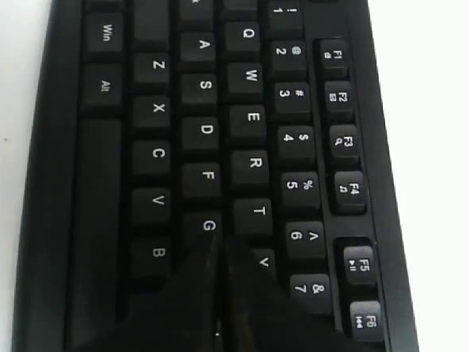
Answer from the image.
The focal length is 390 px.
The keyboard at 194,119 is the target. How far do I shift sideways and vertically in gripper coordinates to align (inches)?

0.4 left, then 1.6 up

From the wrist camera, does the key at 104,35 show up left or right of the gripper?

left

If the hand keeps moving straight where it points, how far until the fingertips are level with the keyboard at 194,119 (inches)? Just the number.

2.0

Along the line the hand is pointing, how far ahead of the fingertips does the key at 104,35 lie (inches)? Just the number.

2.8

